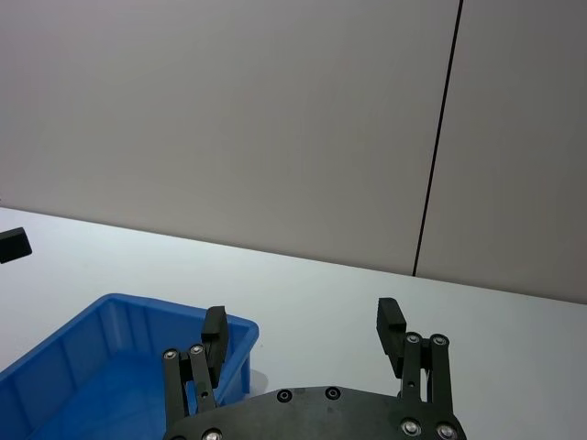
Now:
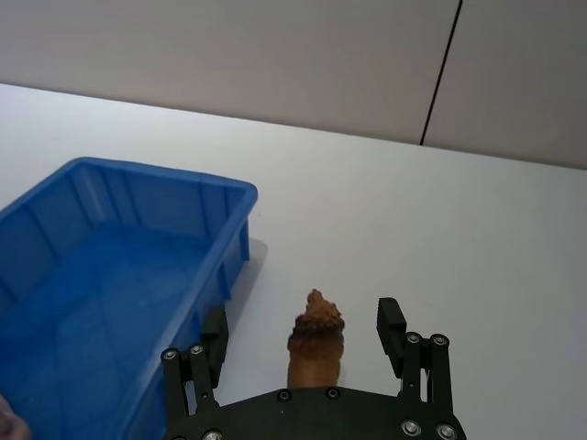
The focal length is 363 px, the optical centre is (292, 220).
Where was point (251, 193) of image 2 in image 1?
[253, 331]
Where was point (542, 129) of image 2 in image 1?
[521, 263]
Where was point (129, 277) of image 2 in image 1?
[138, 408]
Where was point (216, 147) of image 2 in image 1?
[228, 277]
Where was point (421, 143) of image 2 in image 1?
[414, 274]
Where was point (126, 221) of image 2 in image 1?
[141, 351]
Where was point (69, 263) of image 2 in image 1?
[85, 393]
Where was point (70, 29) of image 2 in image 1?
[114, 177]
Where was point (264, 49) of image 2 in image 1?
[273, 194]
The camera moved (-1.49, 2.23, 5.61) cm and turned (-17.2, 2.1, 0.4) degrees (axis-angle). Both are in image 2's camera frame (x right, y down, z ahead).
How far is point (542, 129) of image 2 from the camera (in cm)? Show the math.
Same point in image 1: (521, 263)
Lens distortion: small
Without the rotation = (521, 263) rotated by (17.2, -2.1, -0.4) degrees = (505, 152)
Parallax in x = 505 - 542 = -37 px
Pixels from centre = 505 - 292 = 213 px
Depth = (focal length * move right - pixels from centre * move ahead) / parallax = (363 * (-1.49) - 213 * 5.61) / (-37) = (-540.87 - 1194.93) / (-37) = -1735.8 / (-37) = 46.9 cm
